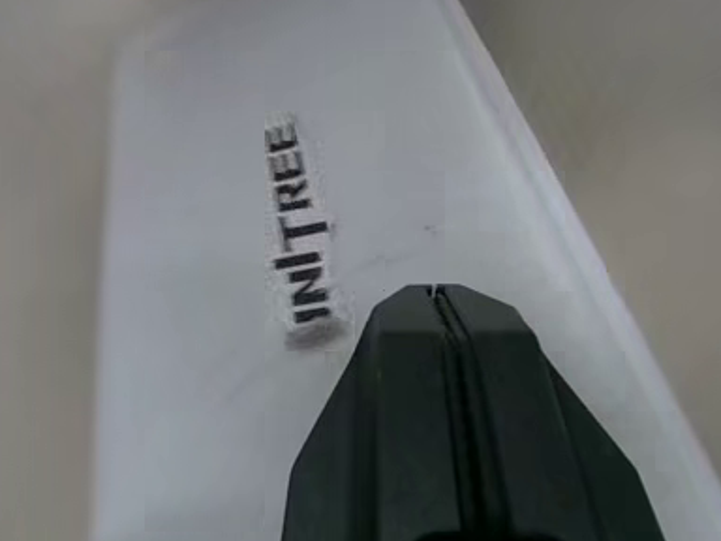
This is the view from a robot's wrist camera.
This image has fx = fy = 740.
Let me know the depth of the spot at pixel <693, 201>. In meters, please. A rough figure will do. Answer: about 0.13 m
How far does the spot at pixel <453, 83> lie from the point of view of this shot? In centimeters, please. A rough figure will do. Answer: about 13 cm
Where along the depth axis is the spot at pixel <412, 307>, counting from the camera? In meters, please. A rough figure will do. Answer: about 0.08 m
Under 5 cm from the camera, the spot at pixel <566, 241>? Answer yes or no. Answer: no
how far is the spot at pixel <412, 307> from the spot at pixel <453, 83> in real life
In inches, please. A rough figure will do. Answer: about 2 in
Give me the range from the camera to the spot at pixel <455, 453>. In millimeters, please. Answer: about 62 mm
